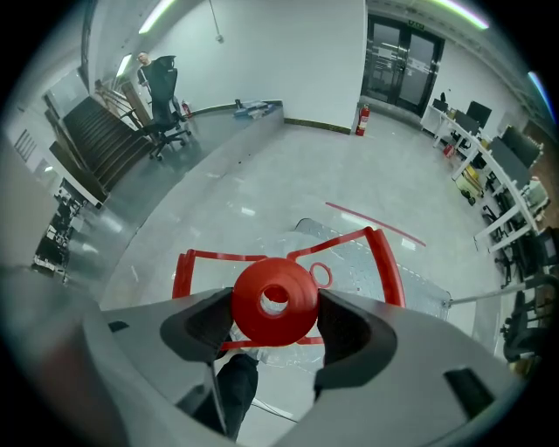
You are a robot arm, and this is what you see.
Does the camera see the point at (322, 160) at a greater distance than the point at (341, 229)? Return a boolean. True
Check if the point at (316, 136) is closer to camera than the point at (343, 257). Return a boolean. False
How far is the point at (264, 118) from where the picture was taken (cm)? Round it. Roughly 135 cm
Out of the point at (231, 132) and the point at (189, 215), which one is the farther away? The point at (231, 132)
